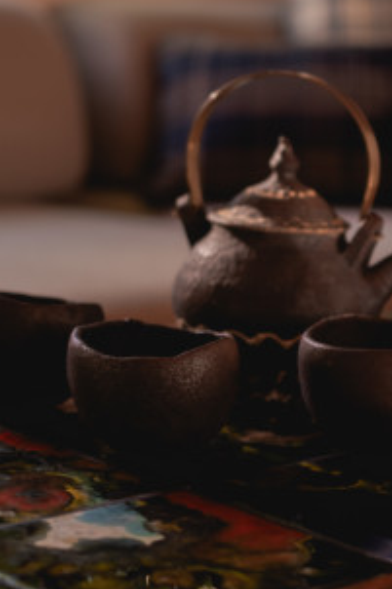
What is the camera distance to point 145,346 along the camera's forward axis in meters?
1.01

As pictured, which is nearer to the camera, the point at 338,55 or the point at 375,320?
the point at 375,320

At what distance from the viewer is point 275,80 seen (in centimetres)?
231

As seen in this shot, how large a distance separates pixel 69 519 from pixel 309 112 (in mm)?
1520

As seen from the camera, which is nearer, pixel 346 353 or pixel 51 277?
pixel 346 353

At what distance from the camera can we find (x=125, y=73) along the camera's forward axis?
8.18 feet

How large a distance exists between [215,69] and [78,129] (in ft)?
0.84

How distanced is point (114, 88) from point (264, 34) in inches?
12.5

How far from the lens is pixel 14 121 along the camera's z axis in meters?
2.34

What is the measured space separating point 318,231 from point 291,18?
1667mm

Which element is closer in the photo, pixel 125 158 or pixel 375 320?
pixel 375 320

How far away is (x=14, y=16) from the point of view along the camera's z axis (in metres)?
2.40

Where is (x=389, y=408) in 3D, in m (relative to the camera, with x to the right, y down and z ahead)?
(0.12, 0.07, 0.93)

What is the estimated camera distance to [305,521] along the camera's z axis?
85 cm

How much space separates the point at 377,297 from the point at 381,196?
127cm

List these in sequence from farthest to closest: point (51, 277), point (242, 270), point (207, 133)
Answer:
point (207, 133)
point (51, 277)
point (242, 270)

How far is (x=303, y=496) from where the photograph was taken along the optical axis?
2.94 ft

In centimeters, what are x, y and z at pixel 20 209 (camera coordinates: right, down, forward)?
(-28, -13, 231)

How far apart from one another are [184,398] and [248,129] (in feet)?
4.60

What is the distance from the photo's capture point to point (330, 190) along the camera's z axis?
2.28 metres

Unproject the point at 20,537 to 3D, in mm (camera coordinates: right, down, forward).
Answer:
(-96, 133, 811)

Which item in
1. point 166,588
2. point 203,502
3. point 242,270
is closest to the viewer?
point 166,588

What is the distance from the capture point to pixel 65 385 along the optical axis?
1.06 meters
